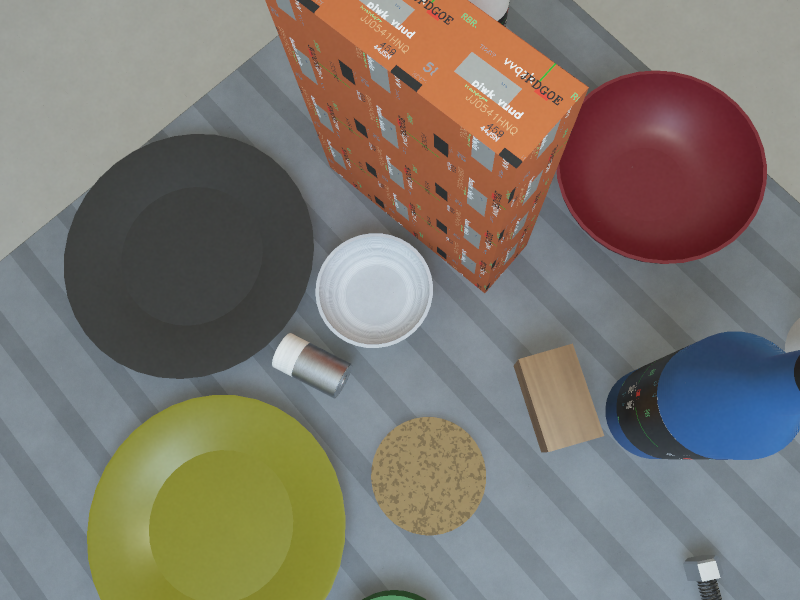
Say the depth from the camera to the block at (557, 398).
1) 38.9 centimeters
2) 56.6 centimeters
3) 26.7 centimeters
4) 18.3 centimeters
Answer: 2)
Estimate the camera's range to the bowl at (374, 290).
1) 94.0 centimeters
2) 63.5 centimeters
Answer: 2)
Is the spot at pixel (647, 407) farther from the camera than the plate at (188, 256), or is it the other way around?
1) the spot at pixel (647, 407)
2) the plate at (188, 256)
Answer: 2)
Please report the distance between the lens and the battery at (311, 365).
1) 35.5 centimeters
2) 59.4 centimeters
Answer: 2)
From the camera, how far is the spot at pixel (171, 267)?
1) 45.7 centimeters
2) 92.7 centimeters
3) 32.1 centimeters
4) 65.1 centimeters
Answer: 4)
